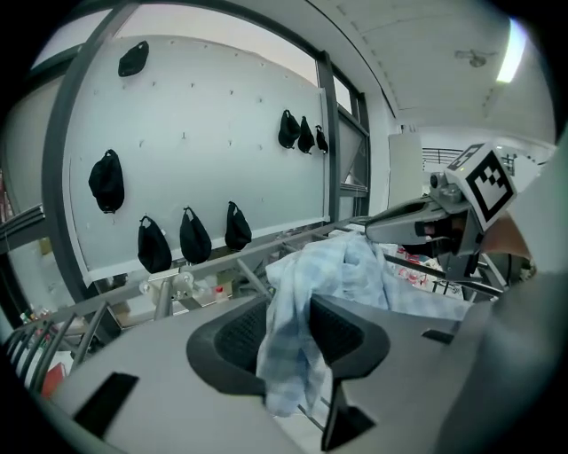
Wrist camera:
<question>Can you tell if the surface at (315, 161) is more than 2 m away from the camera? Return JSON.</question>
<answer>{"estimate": false}</answer>
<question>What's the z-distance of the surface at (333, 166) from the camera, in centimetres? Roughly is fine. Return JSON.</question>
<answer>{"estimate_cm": 102}</answer>
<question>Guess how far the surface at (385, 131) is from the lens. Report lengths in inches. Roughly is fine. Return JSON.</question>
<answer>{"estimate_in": 49}</answer>
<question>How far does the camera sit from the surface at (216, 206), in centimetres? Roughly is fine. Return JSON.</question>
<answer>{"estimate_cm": 60}</answer>
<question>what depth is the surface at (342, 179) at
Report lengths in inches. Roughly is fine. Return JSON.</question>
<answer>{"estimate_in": 51}</answer>
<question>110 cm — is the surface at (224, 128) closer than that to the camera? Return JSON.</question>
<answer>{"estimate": true}</answer>
